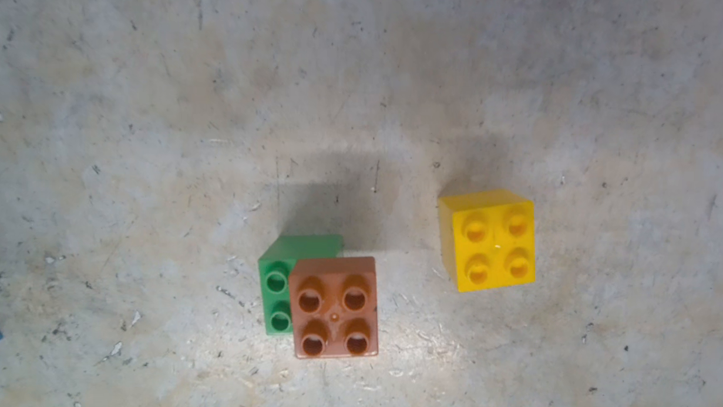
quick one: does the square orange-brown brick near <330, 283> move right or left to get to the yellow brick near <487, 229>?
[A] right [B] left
A
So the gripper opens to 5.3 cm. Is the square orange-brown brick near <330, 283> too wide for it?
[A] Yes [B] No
B
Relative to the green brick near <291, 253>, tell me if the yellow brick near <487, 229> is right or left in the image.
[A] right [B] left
A
